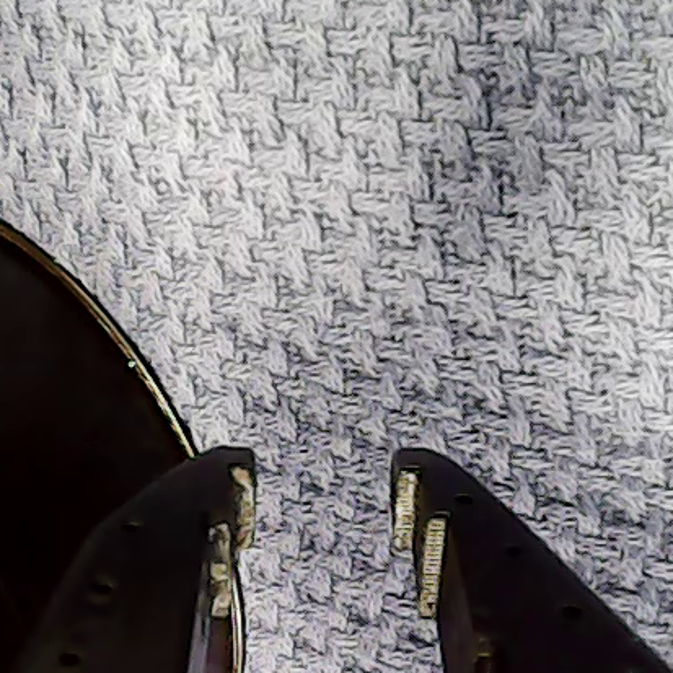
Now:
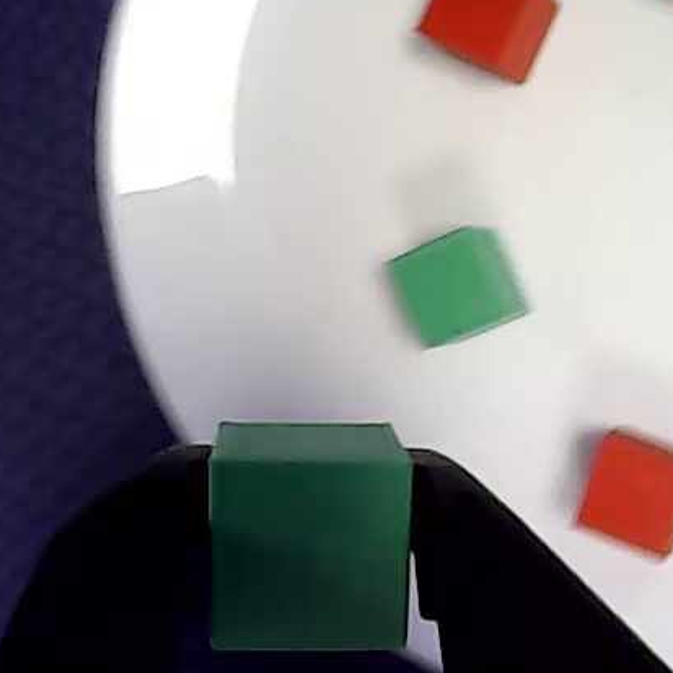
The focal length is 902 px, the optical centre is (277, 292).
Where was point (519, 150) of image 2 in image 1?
out of view
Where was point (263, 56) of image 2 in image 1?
out of view
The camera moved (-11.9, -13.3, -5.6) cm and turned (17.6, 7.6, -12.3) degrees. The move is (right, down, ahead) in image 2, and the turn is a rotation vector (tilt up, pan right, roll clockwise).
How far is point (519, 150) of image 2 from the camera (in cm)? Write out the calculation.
Same point in image 1: out of view, so can't triangulate
Depth by eye ~ 21.0 cm
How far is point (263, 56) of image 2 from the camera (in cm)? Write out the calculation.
Same point in image 1: out of view, so can't triangulate
Depth by eye ~ 23.8 cm
